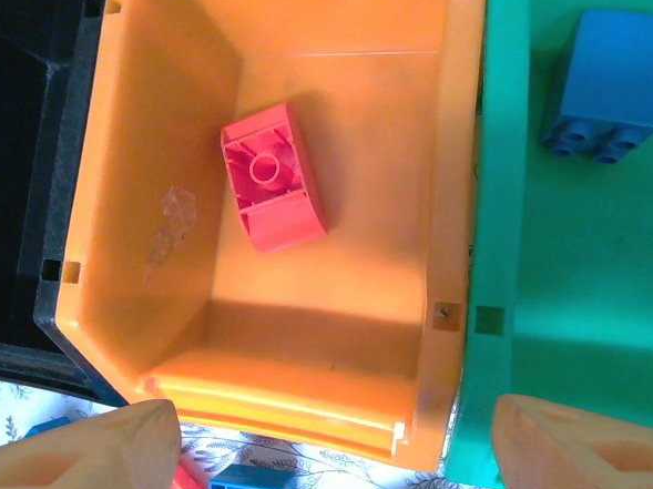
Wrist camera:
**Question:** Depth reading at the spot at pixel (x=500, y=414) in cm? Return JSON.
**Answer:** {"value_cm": 8.9}

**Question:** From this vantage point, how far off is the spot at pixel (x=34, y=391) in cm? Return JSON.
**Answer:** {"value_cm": 22.9}

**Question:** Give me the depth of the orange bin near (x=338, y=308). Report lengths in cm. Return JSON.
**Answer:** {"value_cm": 19.0}

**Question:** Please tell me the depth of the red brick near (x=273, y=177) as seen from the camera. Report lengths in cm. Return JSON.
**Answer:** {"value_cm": 18.0}

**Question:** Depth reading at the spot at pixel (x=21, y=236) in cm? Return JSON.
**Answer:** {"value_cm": 23.8}

